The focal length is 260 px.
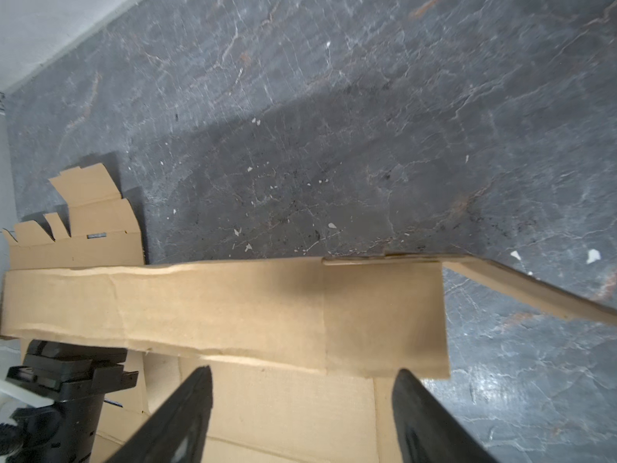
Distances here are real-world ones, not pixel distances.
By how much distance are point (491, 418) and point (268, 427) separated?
0.231 metres

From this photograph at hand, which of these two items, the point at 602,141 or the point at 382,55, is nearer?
the point at 602,141

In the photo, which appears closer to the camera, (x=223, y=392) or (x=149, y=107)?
(x=223, y=392)

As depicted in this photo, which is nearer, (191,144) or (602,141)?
(602,141)

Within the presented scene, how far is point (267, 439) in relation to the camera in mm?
309

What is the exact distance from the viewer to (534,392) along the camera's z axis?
220 mm

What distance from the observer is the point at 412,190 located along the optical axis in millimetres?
248

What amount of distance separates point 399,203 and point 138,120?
39.1cm

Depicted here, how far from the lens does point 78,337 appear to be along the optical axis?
0.565 ft

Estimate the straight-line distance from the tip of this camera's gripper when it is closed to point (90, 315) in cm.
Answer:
15.9

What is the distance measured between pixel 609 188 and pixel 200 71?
0.424m

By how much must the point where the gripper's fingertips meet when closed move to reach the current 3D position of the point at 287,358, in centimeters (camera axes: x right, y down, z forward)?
(-0.8, 0.9, 3.6)

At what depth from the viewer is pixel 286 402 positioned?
0.297 m

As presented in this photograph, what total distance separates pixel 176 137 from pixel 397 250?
323 mm

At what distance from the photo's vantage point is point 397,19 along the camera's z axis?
0.246 metres

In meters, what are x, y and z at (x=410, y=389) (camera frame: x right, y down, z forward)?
(0.031, 0.044, 0.078)

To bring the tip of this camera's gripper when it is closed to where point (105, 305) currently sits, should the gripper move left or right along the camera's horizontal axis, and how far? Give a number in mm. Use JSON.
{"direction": "left", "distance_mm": 128}

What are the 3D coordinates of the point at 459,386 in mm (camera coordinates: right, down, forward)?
(138, 133, 240)

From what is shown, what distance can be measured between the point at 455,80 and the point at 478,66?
0.019 meters

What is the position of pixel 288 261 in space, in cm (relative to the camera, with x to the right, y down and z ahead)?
(-1.0, 1.4, 13.0)

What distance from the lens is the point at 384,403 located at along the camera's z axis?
259 millimetres

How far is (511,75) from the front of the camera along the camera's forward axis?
8.52 inches

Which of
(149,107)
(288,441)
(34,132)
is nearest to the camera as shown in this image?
(288,441)

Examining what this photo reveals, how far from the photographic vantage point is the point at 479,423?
23.6 cm

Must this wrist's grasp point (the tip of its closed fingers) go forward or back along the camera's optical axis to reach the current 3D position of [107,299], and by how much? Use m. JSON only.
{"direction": "forward", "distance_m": 0.070}

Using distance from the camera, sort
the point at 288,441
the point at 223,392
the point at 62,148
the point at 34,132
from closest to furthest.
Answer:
the point at 288,441 → the point at 223,392 → the point at 62,148 → the point at 34,132

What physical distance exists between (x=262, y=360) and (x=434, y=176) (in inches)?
8.14
